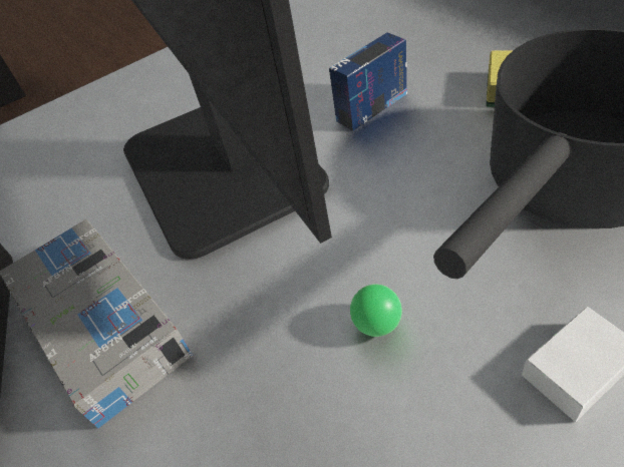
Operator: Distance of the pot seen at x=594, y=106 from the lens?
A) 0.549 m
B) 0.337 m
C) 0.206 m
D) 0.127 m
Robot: A
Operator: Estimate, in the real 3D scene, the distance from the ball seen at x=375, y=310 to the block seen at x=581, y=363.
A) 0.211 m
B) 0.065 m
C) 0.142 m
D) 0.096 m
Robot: C
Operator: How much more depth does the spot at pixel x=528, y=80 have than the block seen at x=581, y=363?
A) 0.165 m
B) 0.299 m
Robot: A
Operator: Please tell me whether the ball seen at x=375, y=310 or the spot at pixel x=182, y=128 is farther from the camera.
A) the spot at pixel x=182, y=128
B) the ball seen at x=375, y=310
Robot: A
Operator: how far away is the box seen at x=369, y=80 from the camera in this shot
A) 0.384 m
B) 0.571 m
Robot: B
